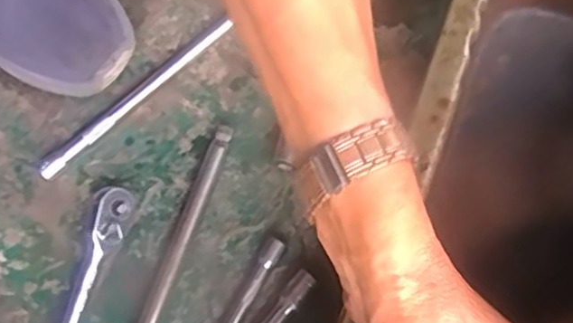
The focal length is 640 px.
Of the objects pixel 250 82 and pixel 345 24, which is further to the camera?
pixel 250 82

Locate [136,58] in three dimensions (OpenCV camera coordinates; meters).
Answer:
(-0.116, -0.081, 0.546)

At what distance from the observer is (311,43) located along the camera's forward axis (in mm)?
259

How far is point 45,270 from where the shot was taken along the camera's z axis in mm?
494

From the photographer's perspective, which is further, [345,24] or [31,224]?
[31,224]

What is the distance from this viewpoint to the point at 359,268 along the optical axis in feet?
0.84

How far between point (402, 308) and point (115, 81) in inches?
14.48

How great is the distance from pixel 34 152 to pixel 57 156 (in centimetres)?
2.2

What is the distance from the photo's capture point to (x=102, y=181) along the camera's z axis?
516 mm

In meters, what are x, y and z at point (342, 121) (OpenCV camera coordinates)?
(0.023, -0.015, 0.257)

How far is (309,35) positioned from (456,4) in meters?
0.20

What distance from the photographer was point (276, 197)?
0.50m

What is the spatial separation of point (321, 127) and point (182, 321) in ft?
0.86

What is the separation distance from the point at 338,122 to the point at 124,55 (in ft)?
1.02

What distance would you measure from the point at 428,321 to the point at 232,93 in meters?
0.33

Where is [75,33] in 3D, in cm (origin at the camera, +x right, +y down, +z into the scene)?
(-15.5, -9.4, 52.0)

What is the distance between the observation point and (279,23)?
10.37 inches

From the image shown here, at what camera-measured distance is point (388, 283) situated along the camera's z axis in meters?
0.24

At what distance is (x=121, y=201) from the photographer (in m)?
0.48

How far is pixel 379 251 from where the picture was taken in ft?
0.81
